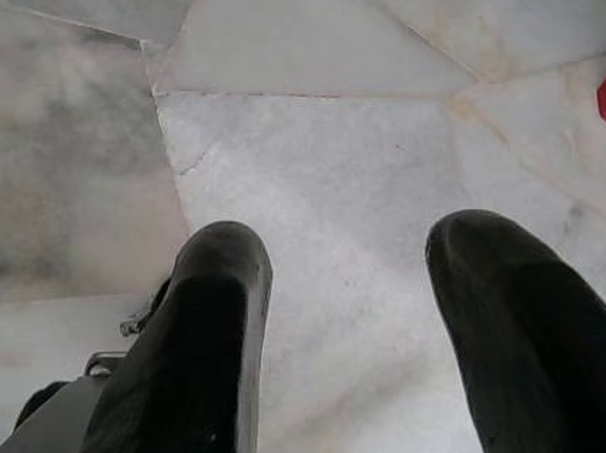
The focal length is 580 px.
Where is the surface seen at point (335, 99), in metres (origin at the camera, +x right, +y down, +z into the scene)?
(0.037, -0.147, 0.669)

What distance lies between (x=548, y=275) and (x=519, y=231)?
0.016 m

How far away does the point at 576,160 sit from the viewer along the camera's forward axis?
2.295 ft

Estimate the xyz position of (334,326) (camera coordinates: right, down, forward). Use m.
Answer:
(0.035, 0.115, 0.668)

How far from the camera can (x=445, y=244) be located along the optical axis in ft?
0.323

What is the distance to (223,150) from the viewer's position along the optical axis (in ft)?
2.149

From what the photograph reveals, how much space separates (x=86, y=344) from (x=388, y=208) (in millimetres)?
378

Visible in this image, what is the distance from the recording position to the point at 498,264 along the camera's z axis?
0.082 m

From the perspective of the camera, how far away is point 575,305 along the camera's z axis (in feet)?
0.232

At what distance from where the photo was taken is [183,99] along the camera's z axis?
2.134ft

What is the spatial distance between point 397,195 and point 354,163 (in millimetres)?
62

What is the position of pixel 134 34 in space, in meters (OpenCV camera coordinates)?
(-0.193, -0.219, 0.645)

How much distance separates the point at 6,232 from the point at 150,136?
0.197 metres

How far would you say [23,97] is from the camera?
0.634 meters

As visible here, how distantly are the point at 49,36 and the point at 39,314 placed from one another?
31.8 centimetres

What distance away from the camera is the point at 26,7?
634 mm

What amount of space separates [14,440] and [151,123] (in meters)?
0.500

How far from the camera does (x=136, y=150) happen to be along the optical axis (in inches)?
25.40
